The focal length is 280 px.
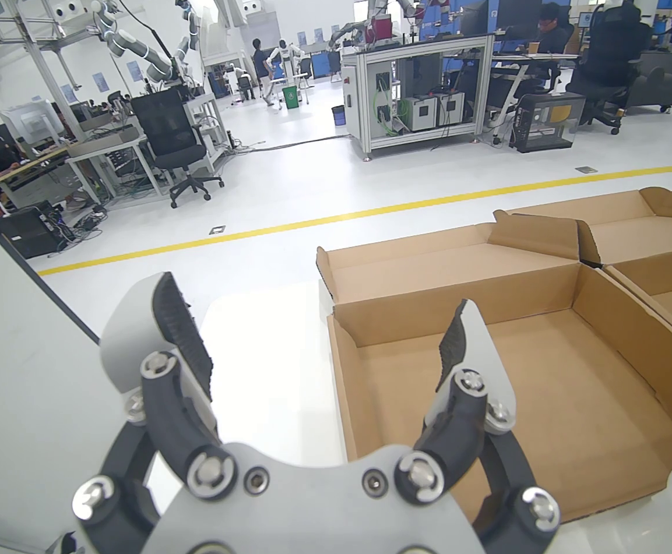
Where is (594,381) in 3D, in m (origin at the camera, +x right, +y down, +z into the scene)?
(0.272, 0.109, 0.289)

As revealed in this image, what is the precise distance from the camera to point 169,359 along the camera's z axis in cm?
7.8

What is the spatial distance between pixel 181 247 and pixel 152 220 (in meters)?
0.874

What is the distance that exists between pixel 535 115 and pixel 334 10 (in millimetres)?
4561

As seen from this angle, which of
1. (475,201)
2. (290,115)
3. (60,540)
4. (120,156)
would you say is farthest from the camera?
(290,115)

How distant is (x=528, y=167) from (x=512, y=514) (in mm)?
2952

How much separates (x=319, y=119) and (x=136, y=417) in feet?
17.818

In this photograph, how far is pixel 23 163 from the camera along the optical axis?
2618mm

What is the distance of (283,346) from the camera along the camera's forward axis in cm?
39.7

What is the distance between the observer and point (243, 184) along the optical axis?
3.036 metres

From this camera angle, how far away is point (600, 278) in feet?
1.061

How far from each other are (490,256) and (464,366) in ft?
1.282

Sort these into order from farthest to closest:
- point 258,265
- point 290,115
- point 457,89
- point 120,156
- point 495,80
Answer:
point 290,115
point 120,156
point 457,89
point 495,80
point 258,265

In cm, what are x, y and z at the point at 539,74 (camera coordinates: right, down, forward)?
(207.6, -206.1, 283.8)

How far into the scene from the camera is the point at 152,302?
8.5 cm

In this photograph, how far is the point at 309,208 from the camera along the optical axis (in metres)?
2.349

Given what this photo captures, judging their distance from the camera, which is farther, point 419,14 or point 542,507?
point 419,14

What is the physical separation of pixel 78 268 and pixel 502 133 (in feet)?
13.873

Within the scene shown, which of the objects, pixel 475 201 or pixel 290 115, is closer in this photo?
pixel 475 201

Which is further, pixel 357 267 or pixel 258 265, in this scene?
pixel 258 265

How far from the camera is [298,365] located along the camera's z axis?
371 millimetres

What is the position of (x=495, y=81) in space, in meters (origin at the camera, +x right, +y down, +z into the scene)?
(1.560, -1.913, 2.771)

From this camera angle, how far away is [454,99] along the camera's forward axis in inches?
108.73
